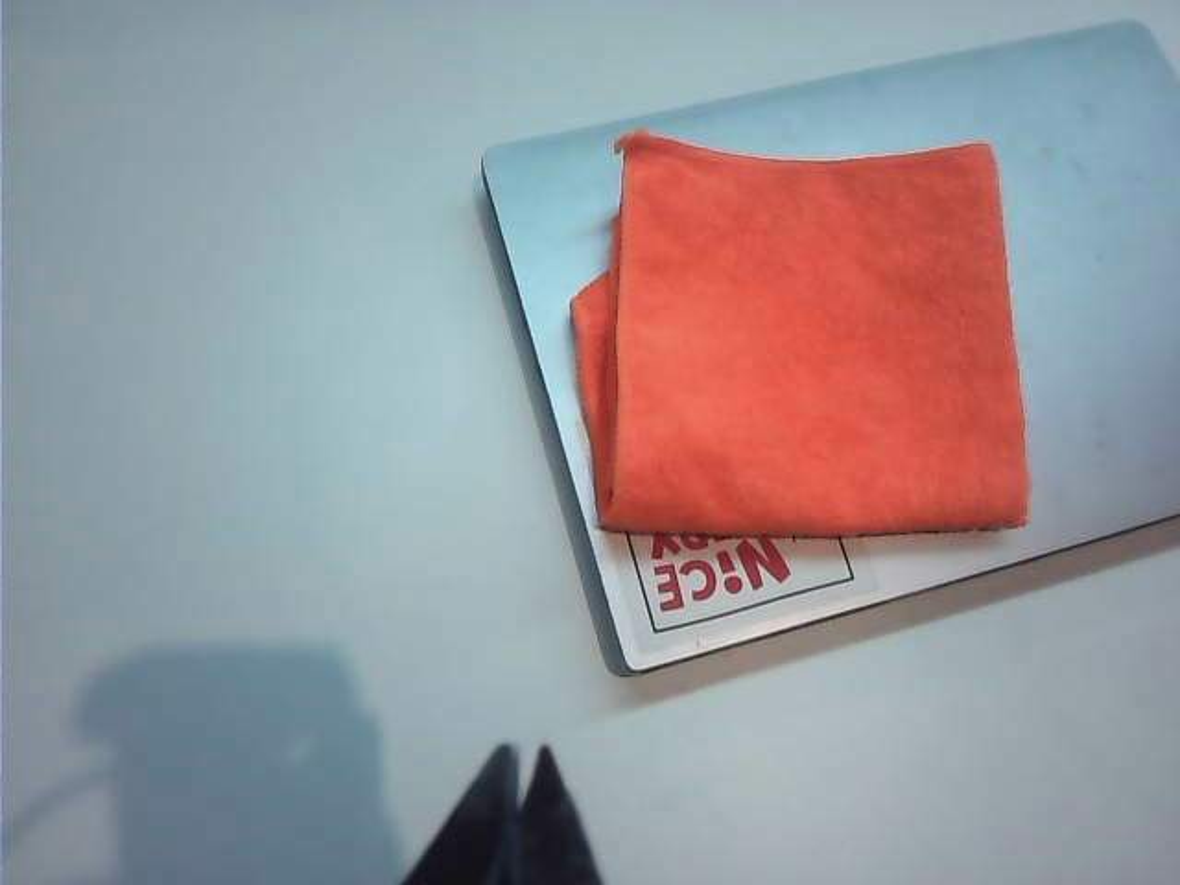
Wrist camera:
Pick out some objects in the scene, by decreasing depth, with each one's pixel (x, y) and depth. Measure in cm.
- silver laptop: [1083, 126], 38.2 cm
- red cloth: [764, 345], 31.6 cm

